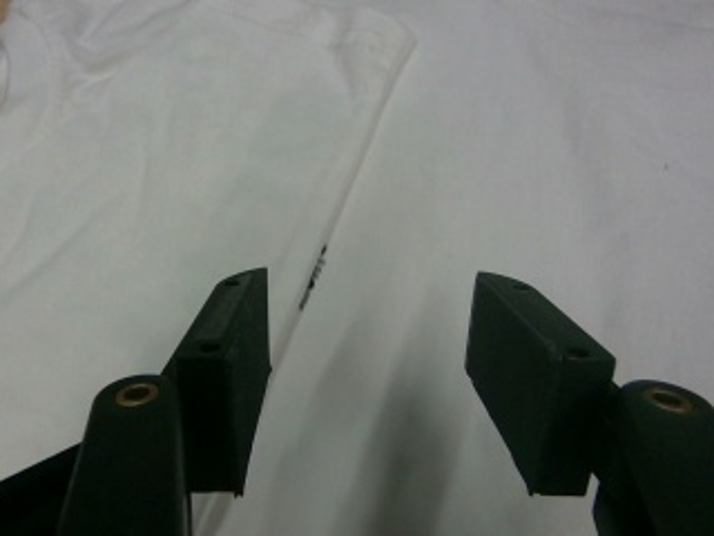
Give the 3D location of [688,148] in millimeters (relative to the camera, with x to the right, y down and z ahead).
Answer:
(108, -39, 165)

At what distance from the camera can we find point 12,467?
114 mm

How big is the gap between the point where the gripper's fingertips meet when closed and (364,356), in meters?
0.023

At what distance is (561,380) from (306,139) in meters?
0.126

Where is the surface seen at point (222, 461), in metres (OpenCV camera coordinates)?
(-0.020, 0.029, 0.071)

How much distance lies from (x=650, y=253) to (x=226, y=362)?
13.1 centimetres

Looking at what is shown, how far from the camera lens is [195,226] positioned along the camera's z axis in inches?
5.82

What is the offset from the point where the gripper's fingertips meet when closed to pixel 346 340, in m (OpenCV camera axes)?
(-0.004, 0.012, 0.019)

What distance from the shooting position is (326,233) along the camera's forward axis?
5.88 inches

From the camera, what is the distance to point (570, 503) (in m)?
0.104

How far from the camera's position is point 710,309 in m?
0.138

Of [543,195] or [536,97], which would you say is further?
[536,97]

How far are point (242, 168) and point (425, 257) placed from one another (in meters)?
0.068

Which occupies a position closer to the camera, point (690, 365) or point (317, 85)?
point (690, 365)

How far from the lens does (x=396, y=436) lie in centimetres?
12.0

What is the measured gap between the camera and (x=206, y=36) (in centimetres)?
19.5

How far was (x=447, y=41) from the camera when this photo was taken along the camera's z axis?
0.197m

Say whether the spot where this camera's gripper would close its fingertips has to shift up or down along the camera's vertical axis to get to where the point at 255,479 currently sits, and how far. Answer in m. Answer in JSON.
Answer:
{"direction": "down", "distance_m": 0.043}

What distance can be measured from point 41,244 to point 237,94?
0.284ft

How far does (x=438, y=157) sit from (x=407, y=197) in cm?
2.0

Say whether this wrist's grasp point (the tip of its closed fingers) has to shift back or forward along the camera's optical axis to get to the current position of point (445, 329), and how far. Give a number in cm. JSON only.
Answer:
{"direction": "forward", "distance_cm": 2.0}

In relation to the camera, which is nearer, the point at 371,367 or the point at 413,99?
the point at 371,367

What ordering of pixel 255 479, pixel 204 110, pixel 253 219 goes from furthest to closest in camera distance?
pixel 204 110
pixel 253 219
pixel 255 479

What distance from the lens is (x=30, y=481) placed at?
0.057m

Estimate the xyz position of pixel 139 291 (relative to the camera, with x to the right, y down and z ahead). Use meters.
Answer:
(-0.063, 0.007, 0.135)

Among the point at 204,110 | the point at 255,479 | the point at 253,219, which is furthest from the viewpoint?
the point at 204,110

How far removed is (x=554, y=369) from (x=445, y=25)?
0.176 metres
